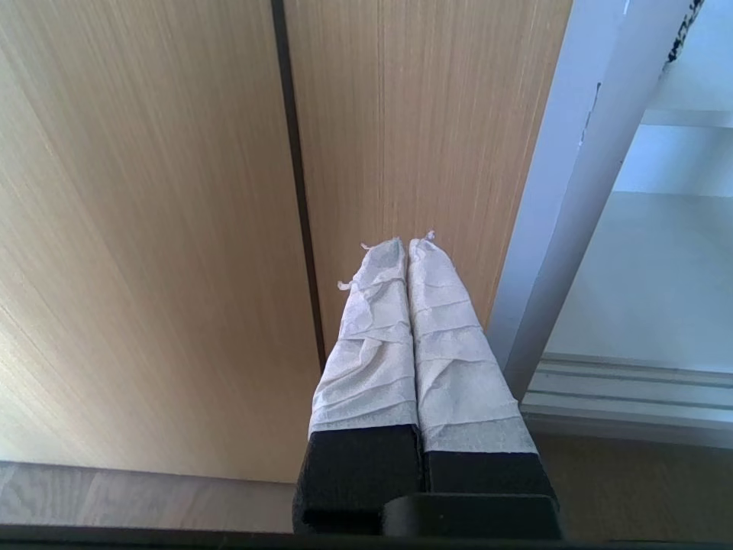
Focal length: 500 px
Prompt: i need the depth for the spot at (98,360)
A rough figure will do.
Response: About 0.54m

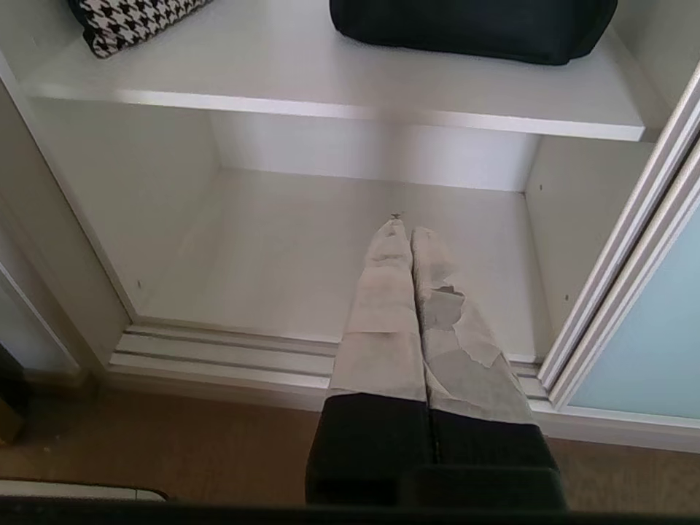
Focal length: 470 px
Prompt: i need the depth for the spot at (92,36)
A rough figure will do.
Response: About 0.59m

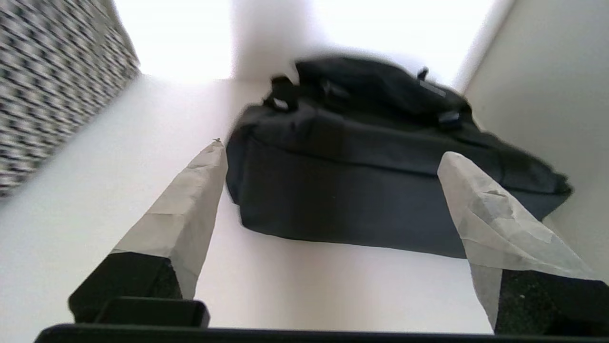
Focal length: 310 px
Prompt: i need the depth for the spot at (180,138)
A rough figure will do.
Response: About 0.44m

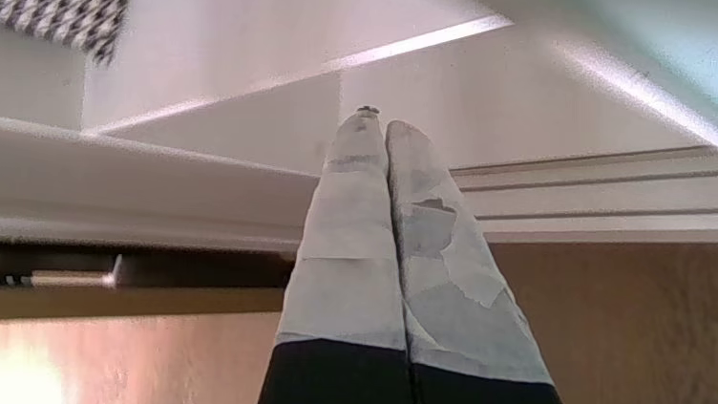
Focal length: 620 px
Prompt: i need the depth for the spot at (604,251)
A rough figure will do.
Response: About 0.83m

